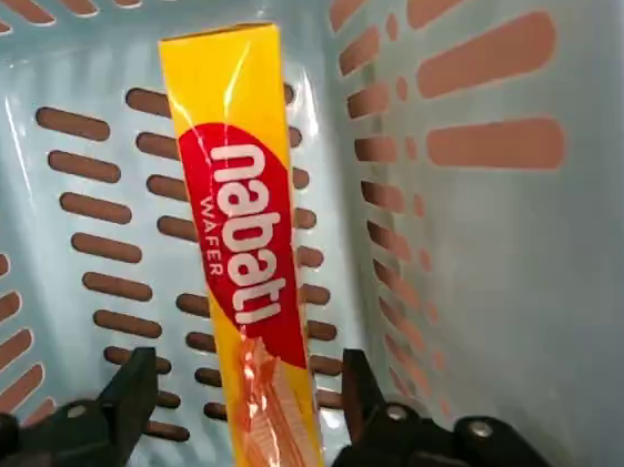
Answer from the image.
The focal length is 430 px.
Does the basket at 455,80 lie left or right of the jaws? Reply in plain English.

Relative to the gripper, the basket at 455,80 is on the right.

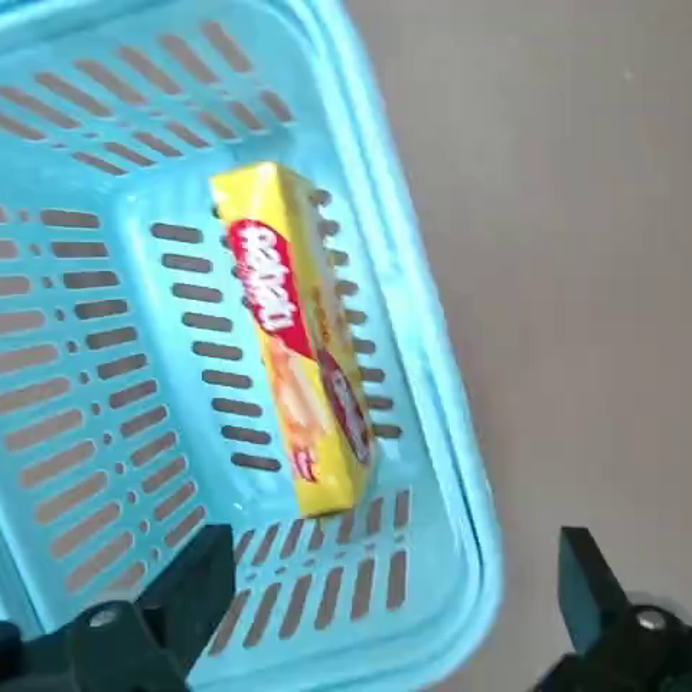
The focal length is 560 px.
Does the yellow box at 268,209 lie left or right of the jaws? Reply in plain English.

Relative to the gripper, the yellow box at 268,209 is on the left.

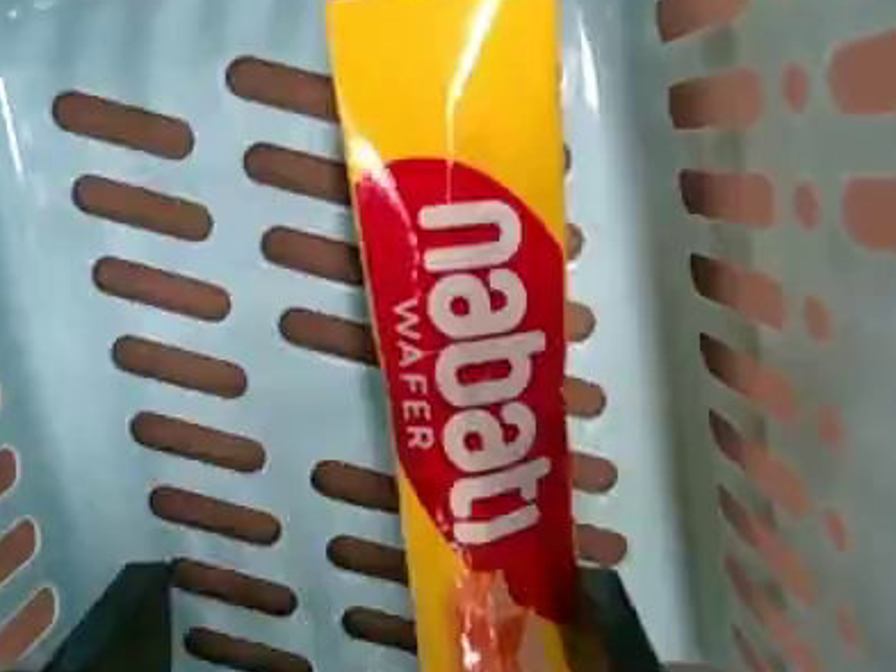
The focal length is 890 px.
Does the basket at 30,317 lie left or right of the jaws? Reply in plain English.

Relative to the gripper, the basket at 30,317 is on the left.

